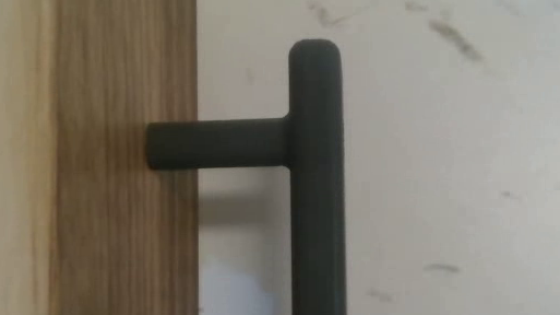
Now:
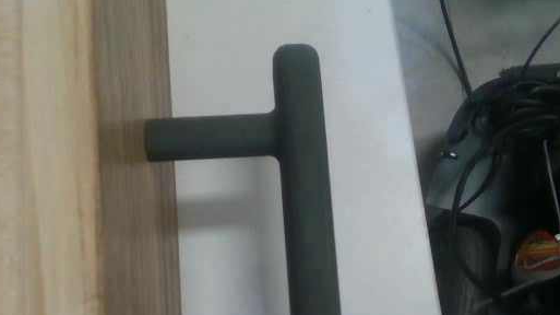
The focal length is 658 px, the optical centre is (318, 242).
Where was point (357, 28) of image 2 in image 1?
out of view
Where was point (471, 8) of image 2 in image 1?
out of view
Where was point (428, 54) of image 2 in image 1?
out of view
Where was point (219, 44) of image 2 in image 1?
out of view
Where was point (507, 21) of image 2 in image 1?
out of view
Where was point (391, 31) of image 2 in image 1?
out of view
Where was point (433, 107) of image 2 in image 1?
out of view
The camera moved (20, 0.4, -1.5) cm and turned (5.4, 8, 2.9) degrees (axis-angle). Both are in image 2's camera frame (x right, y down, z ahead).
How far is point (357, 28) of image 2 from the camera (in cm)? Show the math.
Same point in image 1: out of view, so can't triangulate
Depth ≈ 28.6 cm
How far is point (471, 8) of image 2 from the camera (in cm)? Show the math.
Same point in image 1: out of view, so can't triangulate
Depth ≈ 75.9 cm
